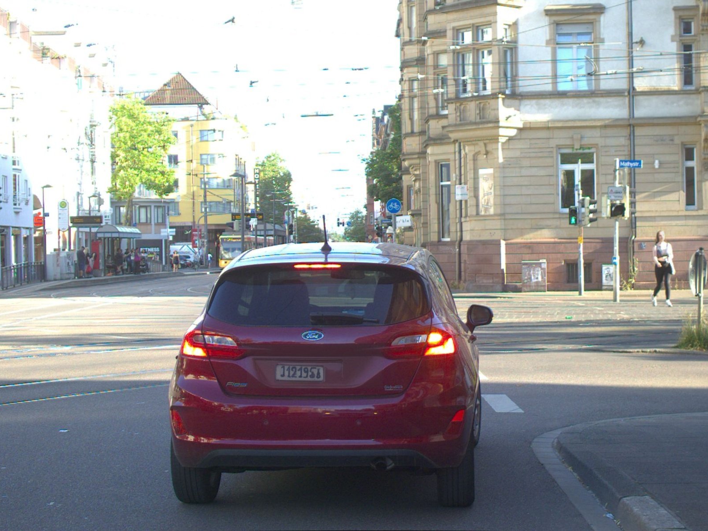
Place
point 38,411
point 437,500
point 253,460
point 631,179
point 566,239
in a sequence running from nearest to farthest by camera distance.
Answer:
point 253,460
point 437,500
point 38,411
point 631,179
point 566,239

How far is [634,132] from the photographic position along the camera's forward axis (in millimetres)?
48927

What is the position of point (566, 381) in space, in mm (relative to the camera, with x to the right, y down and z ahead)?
(2299, 1251, 16400)

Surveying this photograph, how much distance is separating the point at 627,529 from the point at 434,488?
1.58 metres

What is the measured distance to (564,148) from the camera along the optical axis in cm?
4927

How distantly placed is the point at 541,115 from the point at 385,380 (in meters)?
42.4

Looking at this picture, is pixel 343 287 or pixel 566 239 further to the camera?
pixel 566 239

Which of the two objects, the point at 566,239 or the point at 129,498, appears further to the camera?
the point at 566,239

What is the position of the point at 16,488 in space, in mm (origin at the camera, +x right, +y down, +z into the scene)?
(-2066, 1354, 9286)

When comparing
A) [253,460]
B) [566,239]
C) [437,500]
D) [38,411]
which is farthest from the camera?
[566,239]

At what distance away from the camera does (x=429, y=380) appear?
7752 mm

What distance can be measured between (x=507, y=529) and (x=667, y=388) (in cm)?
829

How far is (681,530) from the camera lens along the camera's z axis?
734 centimetres

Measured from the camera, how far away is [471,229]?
183 feet

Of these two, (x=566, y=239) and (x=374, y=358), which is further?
(x=566, y=239)

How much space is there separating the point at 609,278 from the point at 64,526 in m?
42.1

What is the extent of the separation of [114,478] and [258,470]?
7.21 ft

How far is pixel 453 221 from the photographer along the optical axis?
56.6 meters

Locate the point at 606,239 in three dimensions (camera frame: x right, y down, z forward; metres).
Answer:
(8.16, -0.83, 49.08)

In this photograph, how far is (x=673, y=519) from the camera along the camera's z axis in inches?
301

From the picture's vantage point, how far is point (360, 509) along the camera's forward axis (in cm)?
843

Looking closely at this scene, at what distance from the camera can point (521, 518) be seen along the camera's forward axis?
26.6 ft

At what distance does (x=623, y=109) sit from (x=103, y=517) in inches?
1668
